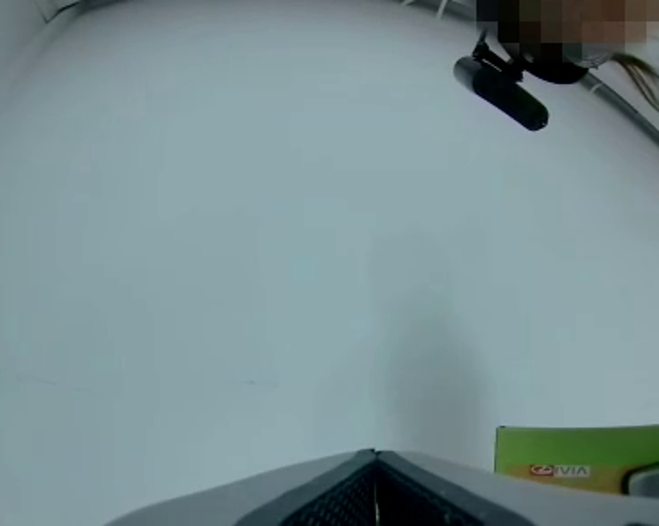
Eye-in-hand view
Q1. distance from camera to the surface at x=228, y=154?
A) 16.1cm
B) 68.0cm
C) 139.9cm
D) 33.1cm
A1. B)

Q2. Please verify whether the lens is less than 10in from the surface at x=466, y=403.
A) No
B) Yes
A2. A)

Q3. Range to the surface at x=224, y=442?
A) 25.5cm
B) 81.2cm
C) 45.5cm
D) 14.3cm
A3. C)

